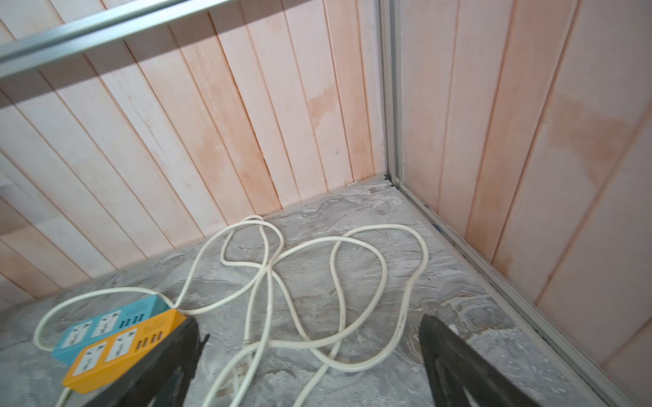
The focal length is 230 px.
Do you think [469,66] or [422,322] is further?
[469,66]

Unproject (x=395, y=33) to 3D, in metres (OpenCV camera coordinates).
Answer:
(0.143, -0.272, 0.395)

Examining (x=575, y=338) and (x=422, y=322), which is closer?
(x=422, y=322)

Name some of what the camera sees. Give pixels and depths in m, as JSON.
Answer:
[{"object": "blue strip", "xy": [106, 321], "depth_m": 0.379}]

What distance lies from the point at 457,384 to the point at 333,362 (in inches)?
8.79

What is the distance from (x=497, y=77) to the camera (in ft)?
0.859

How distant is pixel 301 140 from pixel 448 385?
46.2 centimetres

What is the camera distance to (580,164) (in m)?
0.212

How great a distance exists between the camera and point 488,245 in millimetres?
351

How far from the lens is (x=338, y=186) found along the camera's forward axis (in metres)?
0.564

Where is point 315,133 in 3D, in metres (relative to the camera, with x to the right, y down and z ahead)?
(0.006, -0.136, 0.494)

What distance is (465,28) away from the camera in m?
0.281

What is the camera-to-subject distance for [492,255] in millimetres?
351

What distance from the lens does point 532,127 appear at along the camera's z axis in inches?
9.53

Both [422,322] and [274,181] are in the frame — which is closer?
[422,322]

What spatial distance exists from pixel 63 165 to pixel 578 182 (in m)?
0.779

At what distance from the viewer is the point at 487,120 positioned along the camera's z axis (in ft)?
0.957

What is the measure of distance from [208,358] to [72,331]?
0.879ft
